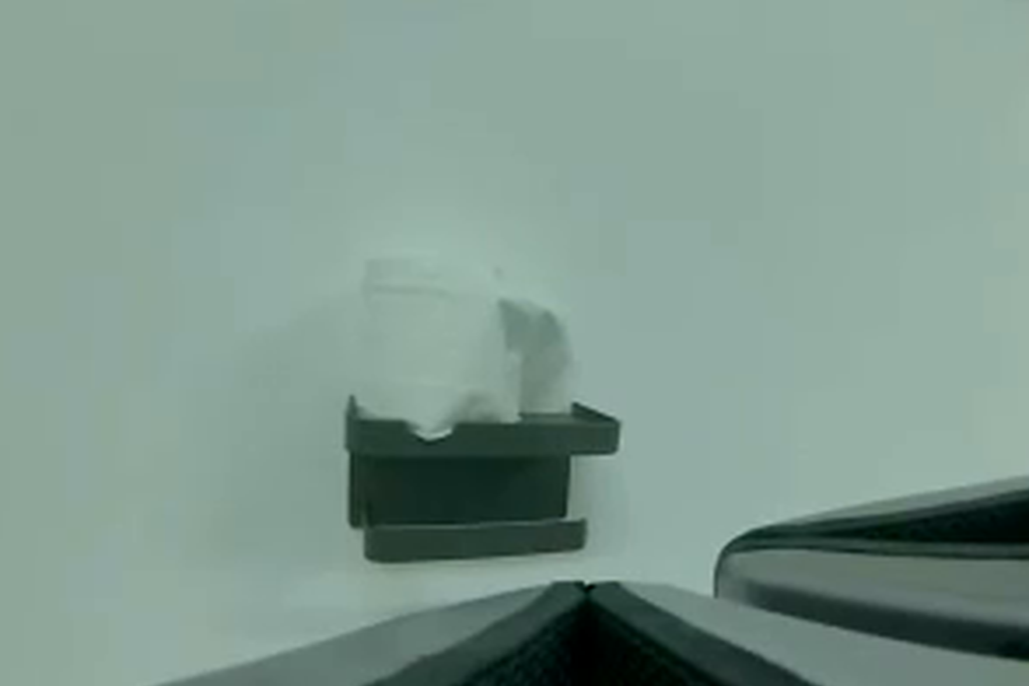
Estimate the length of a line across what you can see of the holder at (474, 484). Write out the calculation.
Actual size ≈ 17.3 cm
Edges: (347, 480), (571, 484)
Size in the image = √((571 − 347)² + (484 − 480)²) = 224 px
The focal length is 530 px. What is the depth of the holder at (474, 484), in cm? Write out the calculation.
Depth = focal length × actual size / size in the image = 530 × 17.3 / 224 = 40.9 cm
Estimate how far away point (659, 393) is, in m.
0.459
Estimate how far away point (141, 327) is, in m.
0.307
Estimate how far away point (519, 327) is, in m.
0.337
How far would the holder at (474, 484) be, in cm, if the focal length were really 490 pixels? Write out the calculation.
Depth = focal length × actual size / size in the image = 490 × 17.3 / 224 = 37.8 cm
